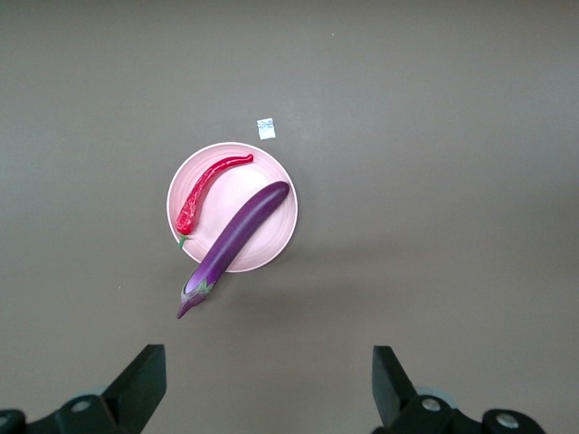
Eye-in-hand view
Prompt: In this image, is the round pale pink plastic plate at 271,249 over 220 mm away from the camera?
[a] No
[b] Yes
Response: b

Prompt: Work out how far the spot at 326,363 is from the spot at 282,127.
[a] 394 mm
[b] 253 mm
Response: a

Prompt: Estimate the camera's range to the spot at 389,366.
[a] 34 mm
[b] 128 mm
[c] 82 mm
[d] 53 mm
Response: b

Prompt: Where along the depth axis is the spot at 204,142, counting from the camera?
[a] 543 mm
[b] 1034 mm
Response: a

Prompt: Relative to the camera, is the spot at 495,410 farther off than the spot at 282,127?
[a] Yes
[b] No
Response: b

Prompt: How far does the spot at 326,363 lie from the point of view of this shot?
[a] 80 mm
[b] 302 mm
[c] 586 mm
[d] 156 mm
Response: c

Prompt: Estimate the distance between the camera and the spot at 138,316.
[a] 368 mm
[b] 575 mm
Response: b

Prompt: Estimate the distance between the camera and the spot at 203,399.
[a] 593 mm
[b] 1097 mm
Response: a

